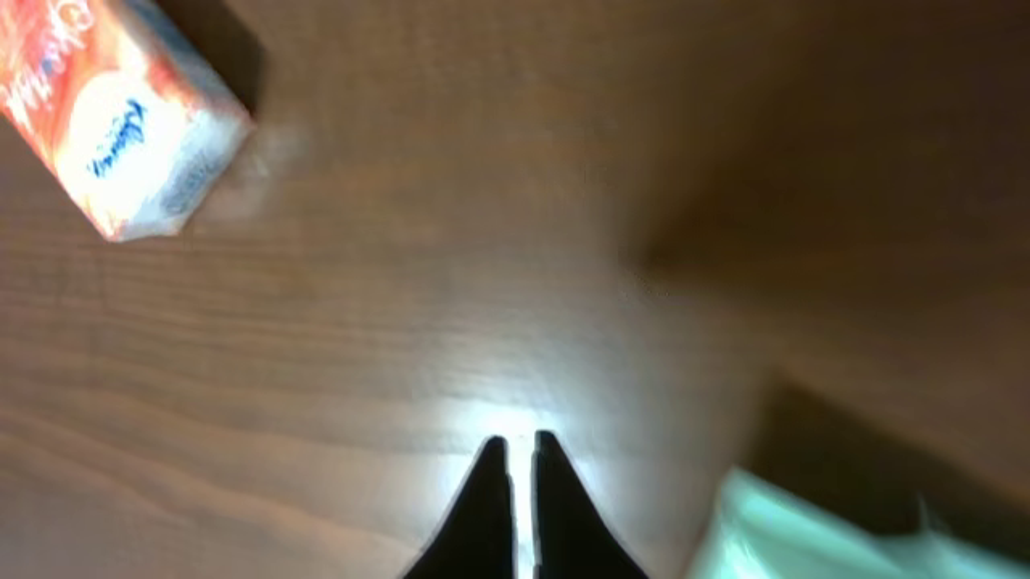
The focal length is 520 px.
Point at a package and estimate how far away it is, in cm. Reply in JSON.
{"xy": [123, 110], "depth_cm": 14.0}
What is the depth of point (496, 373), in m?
0.148
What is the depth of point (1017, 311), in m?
0.107
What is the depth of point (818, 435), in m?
0.124
